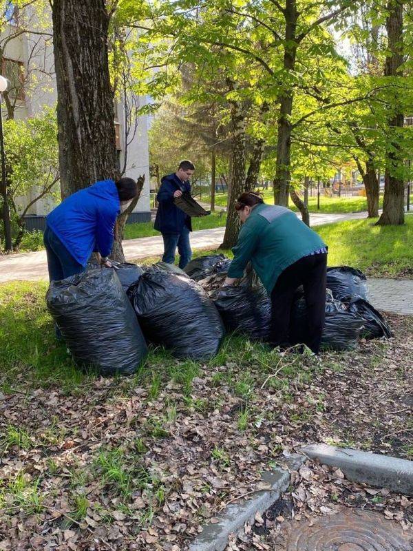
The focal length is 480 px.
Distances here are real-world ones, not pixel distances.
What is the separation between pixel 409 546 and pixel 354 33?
7.60 meters

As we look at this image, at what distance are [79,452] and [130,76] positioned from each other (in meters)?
8.41

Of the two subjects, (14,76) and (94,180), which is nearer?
(94,180)

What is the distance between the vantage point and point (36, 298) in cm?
614

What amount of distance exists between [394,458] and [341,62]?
18.5 ft

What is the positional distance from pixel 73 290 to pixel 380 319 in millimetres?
3060

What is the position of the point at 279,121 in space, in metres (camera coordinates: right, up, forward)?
(1.12, 2.37, 7.41)

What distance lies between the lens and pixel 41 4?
1309cm

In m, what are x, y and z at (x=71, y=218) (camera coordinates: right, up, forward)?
(-1.07, 0.45, 3.82)

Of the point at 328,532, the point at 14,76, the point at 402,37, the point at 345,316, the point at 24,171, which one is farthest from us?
the point at 14,76

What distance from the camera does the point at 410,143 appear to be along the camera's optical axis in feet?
25.4

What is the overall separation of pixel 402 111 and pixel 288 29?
2426 millimetres

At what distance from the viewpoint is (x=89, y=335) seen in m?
3.49

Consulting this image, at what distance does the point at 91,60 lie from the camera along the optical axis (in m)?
4.70

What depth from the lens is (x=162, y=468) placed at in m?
2.60

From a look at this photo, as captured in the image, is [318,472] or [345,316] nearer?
[318,472]

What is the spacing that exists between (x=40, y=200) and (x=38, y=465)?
17010 millimetres

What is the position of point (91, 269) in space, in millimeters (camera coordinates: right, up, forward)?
(-882, 45, 3707)

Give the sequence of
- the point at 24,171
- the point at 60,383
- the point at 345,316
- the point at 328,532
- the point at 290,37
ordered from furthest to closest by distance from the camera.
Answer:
1. the point at 24,171
2. the point at 290,37
3. the point at 345,316
4. the point at 60,383
5. the point at 328,532

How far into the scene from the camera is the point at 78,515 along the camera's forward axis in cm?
224

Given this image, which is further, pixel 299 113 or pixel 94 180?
pixel 299 113

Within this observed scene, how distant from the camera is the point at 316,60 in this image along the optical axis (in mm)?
7934

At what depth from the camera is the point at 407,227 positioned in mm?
13031
